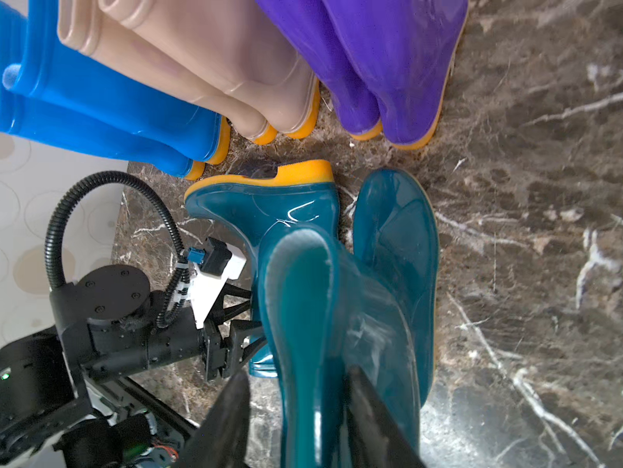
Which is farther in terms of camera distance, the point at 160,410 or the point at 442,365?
the point at 160,410

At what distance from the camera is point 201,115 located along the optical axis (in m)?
0.42

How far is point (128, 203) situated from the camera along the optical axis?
0.60 metres

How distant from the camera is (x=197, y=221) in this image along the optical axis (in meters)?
0.49

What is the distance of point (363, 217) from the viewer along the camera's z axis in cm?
31.6

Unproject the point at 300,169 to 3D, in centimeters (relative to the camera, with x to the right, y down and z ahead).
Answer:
(-1.6, -7.8, 34.0)

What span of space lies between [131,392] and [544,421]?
651 millimetres

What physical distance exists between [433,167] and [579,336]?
0.676 ft

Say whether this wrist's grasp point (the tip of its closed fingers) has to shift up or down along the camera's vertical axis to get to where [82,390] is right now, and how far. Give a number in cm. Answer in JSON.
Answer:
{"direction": "down", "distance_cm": 7.5}

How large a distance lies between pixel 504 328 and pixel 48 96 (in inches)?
20.57

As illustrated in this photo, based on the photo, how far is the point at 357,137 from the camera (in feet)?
1.20

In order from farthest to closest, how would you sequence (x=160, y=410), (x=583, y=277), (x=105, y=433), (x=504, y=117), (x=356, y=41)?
(x=160, y=410) → (x=105, y=433) → (x=504, y=117) → (x=583, y=277) → (x=356, y=41)

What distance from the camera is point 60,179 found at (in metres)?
0.55

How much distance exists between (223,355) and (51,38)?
0.35 metres

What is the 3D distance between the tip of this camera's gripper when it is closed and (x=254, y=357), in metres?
0.30

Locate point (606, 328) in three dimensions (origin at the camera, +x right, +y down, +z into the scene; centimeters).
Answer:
(26.7, 8.0, 25.4)

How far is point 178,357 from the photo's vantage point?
273mm

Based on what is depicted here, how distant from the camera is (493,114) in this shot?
1.014ft

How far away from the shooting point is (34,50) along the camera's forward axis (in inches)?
9.12

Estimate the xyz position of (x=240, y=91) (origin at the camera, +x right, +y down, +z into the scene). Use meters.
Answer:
(-0.079, -0.147, 0.284)

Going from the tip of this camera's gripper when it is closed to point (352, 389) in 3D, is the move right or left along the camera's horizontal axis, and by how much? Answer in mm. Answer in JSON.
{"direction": "right", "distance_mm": 18}

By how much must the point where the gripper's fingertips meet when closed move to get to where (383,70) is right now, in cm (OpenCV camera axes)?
(5.4, -15.5, 8.7)

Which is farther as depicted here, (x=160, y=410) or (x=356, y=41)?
(x=160, y=410)

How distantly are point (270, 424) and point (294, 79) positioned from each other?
454 mm

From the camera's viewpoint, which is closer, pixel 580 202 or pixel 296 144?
pixel 580 202

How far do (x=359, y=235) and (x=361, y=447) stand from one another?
255 mm

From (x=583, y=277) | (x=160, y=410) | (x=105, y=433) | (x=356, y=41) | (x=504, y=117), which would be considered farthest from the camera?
(x=160, y=410)
